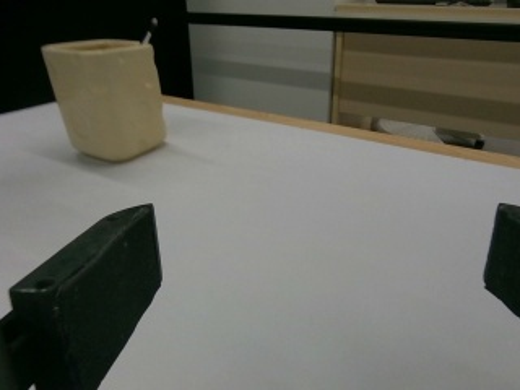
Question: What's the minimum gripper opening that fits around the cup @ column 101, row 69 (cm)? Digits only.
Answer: 10.2

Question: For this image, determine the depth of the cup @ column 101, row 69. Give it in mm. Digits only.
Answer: 319

